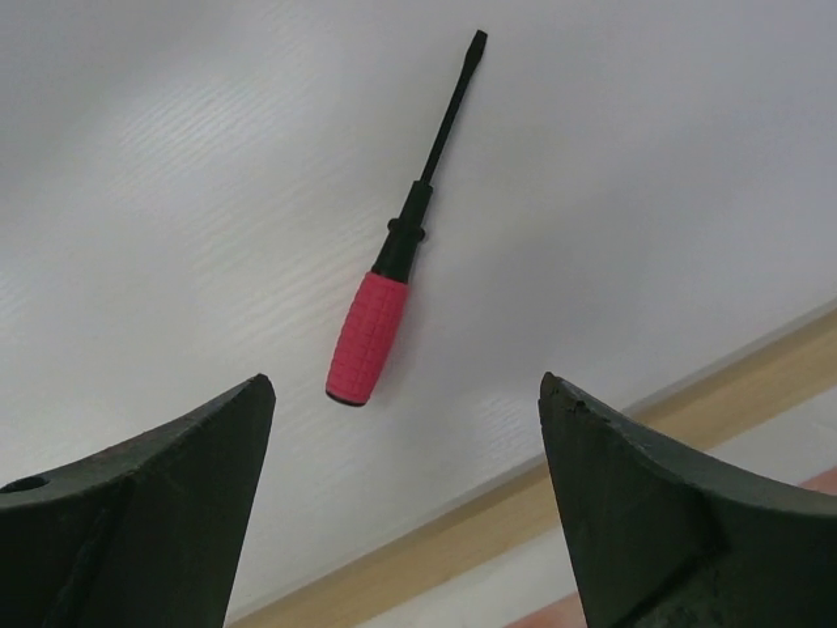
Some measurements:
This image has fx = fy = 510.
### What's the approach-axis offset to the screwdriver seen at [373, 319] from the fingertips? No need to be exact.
The along-axis distance from the fingertips to the screwdriver seen at [373, 319] works out to 5 centimeters.

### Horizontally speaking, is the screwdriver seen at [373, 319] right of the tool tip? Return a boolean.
False

